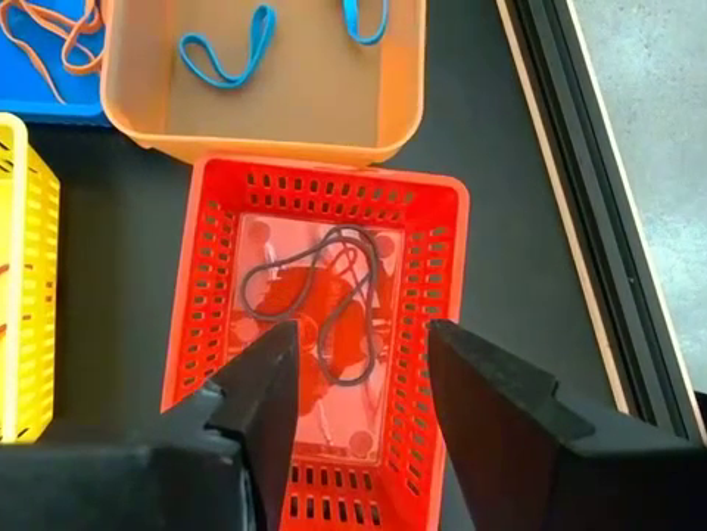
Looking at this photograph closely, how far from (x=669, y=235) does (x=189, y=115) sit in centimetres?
118.8

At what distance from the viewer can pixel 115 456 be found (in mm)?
33

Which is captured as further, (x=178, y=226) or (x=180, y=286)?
(x=178, y=226)

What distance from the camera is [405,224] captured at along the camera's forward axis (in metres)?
0.246

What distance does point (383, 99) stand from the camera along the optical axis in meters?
0.247

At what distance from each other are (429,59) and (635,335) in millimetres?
178

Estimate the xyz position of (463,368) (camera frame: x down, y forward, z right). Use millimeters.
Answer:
(18, 85, 19)

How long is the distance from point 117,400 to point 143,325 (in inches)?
1.59

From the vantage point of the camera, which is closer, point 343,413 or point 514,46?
point 343,413

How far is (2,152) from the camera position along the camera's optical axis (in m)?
0.205

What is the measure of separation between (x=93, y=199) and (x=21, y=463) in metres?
0.240

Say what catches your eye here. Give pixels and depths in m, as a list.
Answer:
- red basket (327,183): 0.208 m

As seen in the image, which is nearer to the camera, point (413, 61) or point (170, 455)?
point (170, 455)

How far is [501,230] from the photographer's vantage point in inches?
10.36

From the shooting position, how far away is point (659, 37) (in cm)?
116.4

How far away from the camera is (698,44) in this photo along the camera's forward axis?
3.852ft

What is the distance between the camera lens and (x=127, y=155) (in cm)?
24.2

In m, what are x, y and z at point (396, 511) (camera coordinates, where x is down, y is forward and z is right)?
(0.108, 0.212, 0.019)
